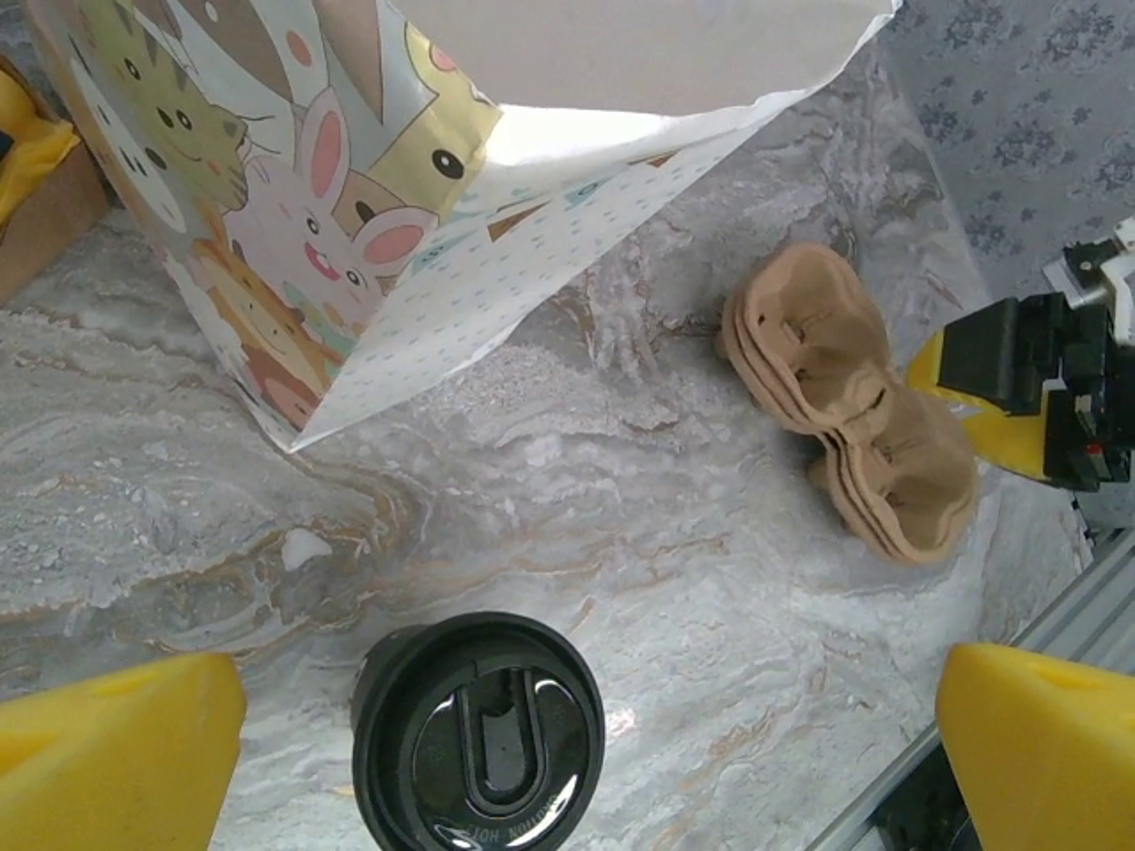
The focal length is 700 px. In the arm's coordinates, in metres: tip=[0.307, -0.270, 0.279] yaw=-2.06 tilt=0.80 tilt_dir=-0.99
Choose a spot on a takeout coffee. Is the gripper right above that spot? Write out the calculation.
Takeout coffee: pixel (476, 736)
Going straight down, the gripper lands at: (331, 619)
Gap right in the picture: about 0.032 m
Gap up in the picture: about -0.033 m
Picture right, in the arm's axes = (cos(yaw), sin(yaw)) = (cos(-2.06), sin(-2.06)) = (-0.470, -0.883)
Picture up, in the arm's axes = (-sin(yaw), cos(yaw)) = (0.883, -0.470)
Move = gap right * picture right + gap up * picture up = 0.032 * (-0.470, -0.883) + (-0.033) * (0.883, -0.470) = (-0.044, -0.013) m
Goal = tip + move = (0.307, -0.270) + (-0.044, -0.013) = (0.263, -0.283) m
Length of the move = sqrt((-0.044)^2 + (-0.013)^2) = 0.046 m
Lined up (within 0.02 m)? 0.046 >= 0.02, so no
